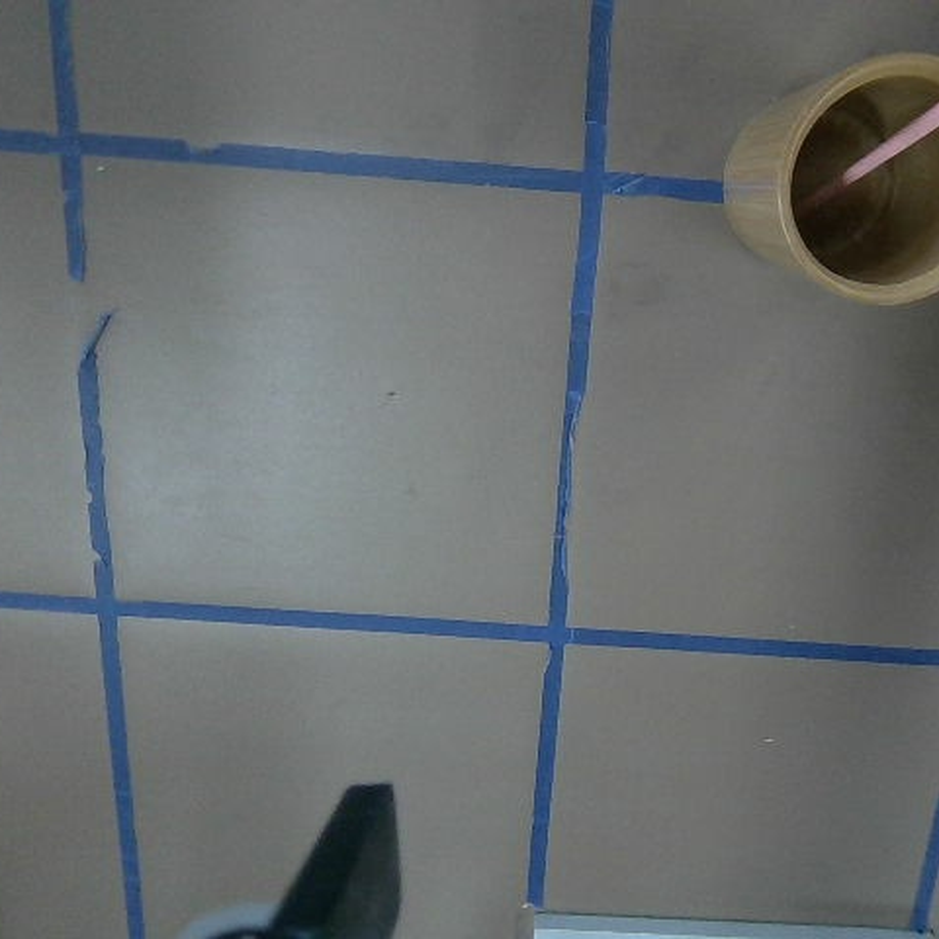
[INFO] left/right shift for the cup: right 0.117 m
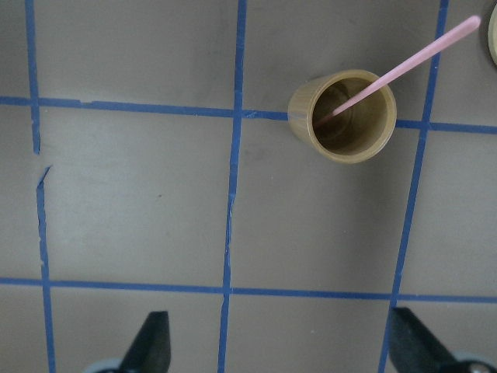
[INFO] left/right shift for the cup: right 0.103 m
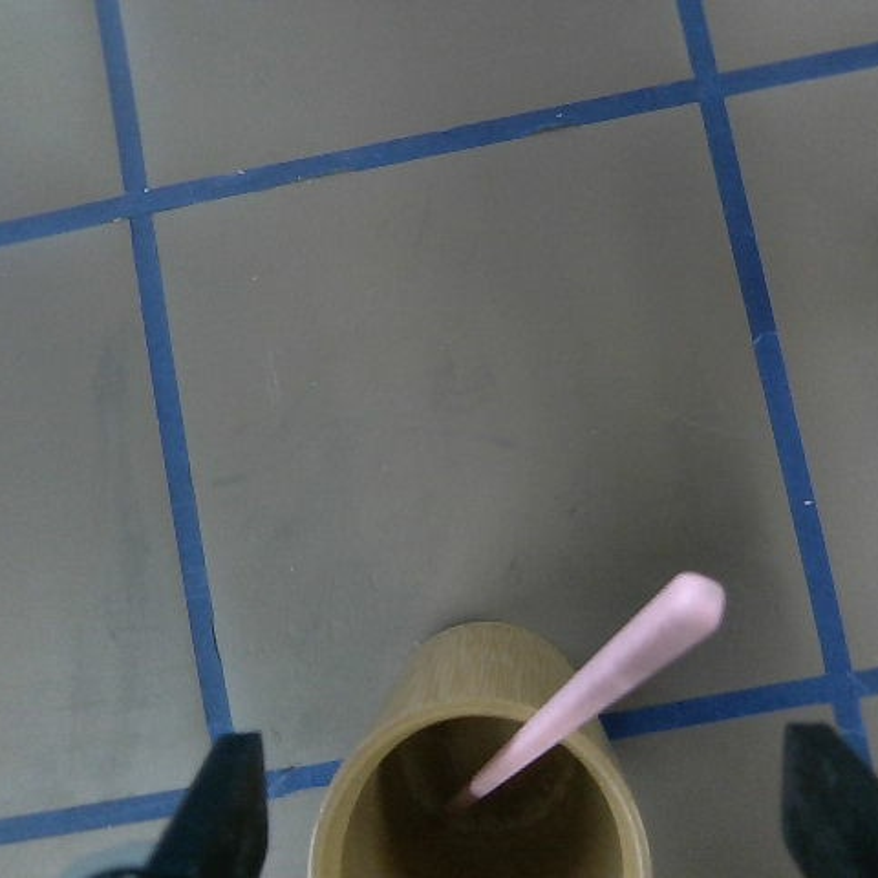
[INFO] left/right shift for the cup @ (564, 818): right 0.025 m
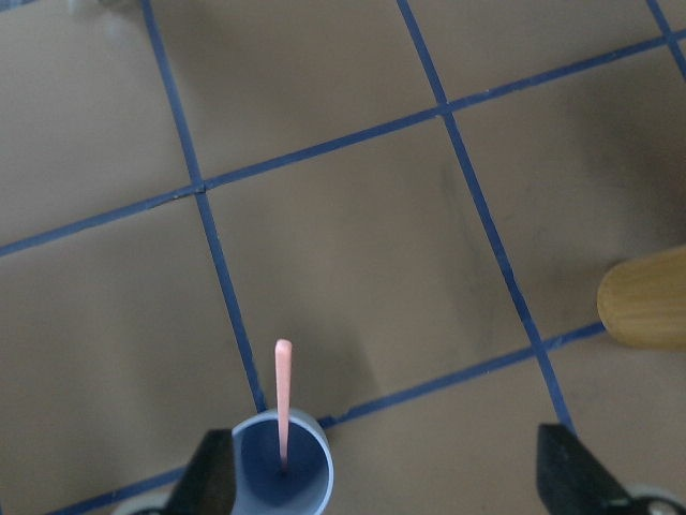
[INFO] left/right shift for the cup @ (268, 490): left 0.072 m
